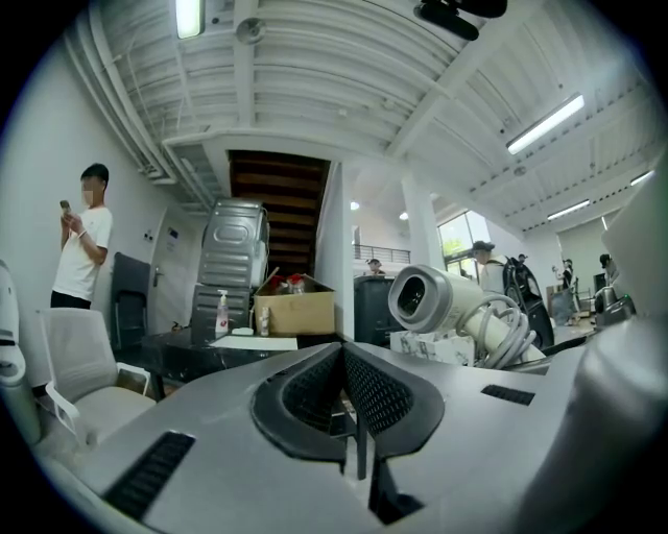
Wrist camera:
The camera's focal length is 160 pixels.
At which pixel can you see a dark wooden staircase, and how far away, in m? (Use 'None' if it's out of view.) (277, 193), 2.05 meters
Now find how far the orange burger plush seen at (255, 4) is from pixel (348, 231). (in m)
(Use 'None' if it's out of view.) None
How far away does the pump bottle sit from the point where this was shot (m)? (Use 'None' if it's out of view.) 0.81 meters
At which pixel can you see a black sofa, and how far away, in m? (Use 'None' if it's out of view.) None
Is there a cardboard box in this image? yes
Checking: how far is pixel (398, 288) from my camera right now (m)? 0.16 meters
